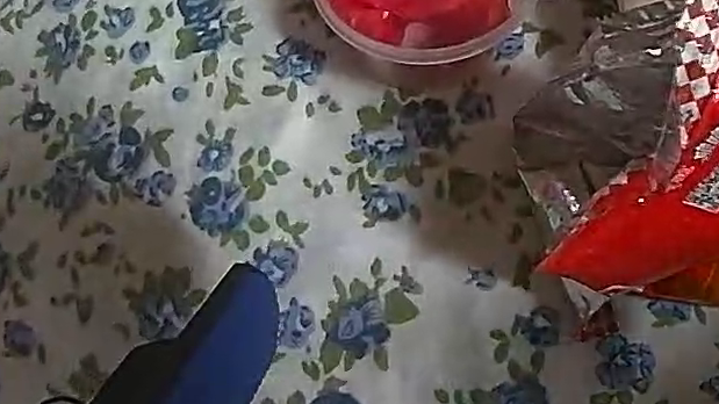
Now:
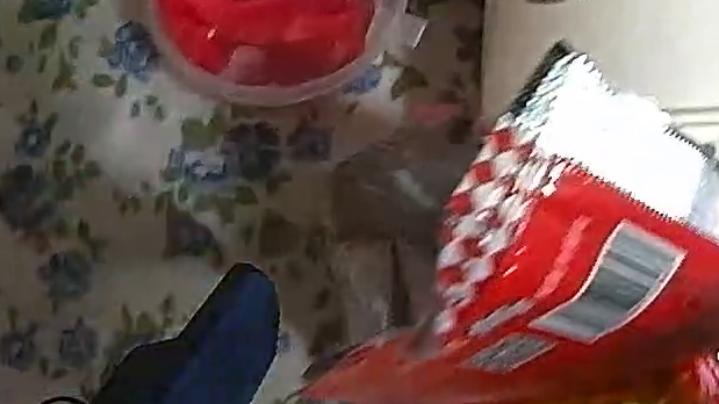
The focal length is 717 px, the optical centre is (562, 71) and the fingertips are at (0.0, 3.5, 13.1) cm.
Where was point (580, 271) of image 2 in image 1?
out of view
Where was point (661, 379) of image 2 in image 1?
out of view
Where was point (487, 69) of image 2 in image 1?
[623, 2]
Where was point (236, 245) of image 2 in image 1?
[429, 203]
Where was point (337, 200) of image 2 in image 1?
[519, 142]
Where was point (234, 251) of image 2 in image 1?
[428, 208]
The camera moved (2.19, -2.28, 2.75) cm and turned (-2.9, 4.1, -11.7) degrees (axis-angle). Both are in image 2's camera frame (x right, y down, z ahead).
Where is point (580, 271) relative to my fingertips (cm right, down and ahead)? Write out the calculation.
Same point in image 1: out of view, so can't triangulate
Estimated depth ~ 8.8 cm
Right of the camera = (x - centre x) * depth / focal length = (580 - 562) * 8.8 / 717 = 0.2 cm
Down from the camera = (y - centre y) * depth / focal length = (271 - 71) * 8.8 / 717 = 2.5 cm
From the fingertips = (right, down, depth) - fingertips = (0.2, 2.5, 8.8) - (0.0, 3.5, 13.1) = (0.2, -1.0, -4.3) cm
Between the fingers? no
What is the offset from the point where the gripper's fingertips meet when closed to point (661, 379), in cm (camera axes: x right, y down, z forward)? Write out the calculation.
Same point in image 1: out of view, so can't triangulate
Estimated depth ~ 11.8 cm
Right of the camera ~ 1.8 cm
Down from the camera ~ 5.5 cm
From the fingertips = (right, down, depth) - fingertips = (1.8, 5.5, 11.8) - (0.0, 3.5, 13.1) = (1.8, 2.0, -1.3) cm
Between the fingers? maybe
